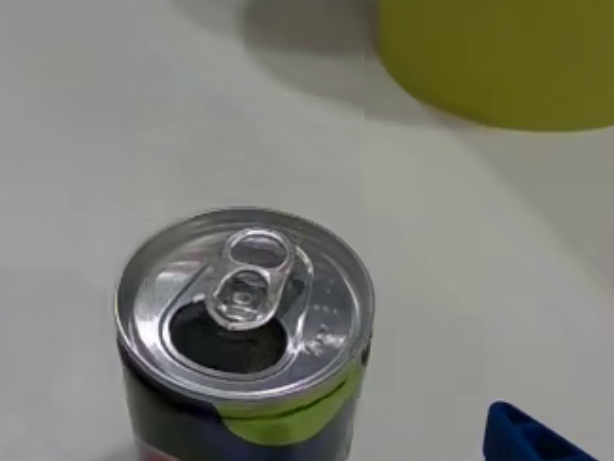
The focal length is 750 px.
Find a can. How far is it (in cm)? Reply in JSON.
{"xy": [244, 414], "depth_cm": 13.2}
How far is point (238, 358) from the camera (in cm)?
13.9
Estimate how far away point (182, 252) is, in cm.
15.9
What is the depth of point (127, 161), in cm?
35.3
